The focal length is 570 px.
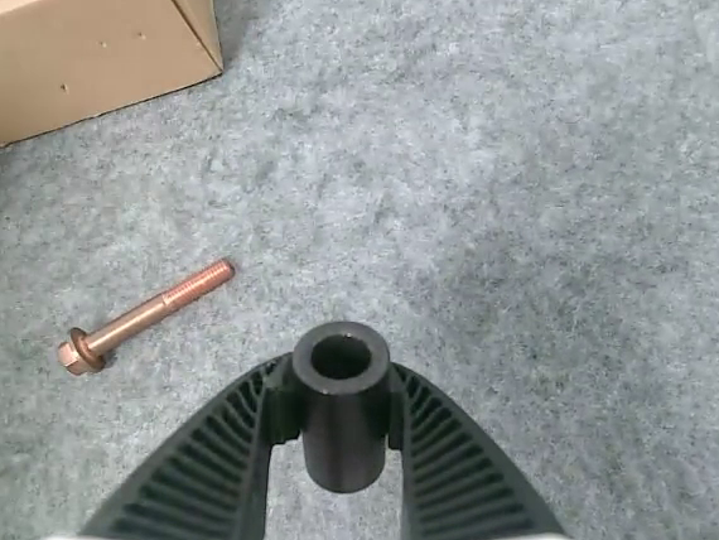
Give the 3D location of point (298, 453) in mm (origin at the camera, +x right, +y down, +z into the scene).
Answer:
(-23, 68, 212)

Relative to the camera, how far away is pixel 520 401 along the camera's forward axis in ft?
0.667

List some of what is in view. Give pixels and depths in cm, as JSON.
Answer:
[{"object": "sleeve", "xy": [341, 401], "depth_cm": 11.2}]

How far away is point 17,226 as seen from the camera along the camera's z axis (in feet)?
0.879

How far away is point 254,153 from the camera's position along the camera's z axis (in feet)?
0.844

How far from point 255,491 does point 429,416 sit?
0.035 metres

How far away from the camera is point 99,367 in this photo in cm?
23.2

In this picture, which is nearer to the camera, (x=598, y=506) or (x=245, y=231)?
(x=598, y=506)

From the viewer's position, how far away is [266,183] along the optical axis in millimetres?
251

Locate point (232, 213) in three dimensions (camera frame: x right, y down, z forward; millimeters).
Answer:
(-55, -24, 249)

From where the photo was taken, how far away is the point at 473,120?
24.1cm

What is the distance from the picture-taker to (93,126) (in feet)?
0.915

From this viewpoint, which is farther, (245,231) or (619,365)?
(245,231)

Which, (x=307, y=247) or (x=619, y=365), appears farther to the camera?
(x=307, y=247)

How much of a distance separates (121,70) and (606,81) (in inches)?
8.14

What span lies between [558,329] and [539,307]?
1.0 cm

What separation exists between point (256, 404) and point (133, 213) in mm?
175

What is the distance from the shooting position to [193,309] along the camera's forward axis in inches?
9.38
